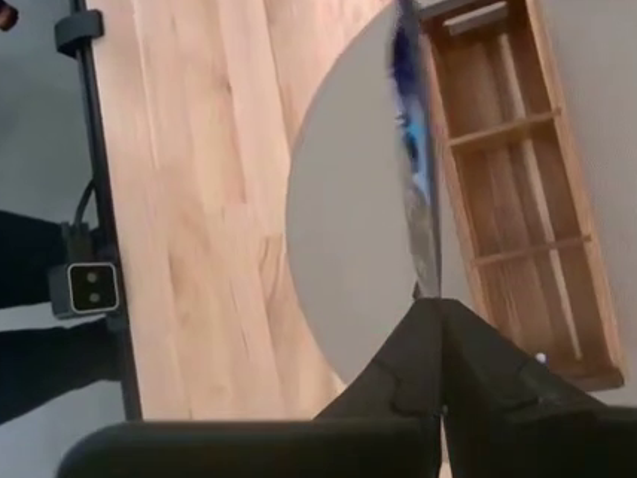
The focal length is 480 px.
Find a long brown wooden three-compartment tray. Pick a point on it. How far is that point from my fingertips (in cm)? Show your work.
Where the fingertips would meet: at (437, 320), depth ≈ 10.9 cm
Long brown wooden three-compartment tray: at (511, 69), depth ≈ 33.2 cm
Forward = object depth − fingertip depth = 33.2 − 10.9 = 22.3 cm
Right of the fingertips ≈ 7.3 cm
Down from the fingertips ≈ -13.5 cm
Total distance = √(forward² + right² + down²) = √(22.3² + 7.3² + (-13.5)²) = 27.1 cm
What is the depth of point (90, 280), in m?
0.415
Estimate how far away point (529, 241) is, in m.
0.326
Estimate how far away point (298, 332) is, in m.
0.387
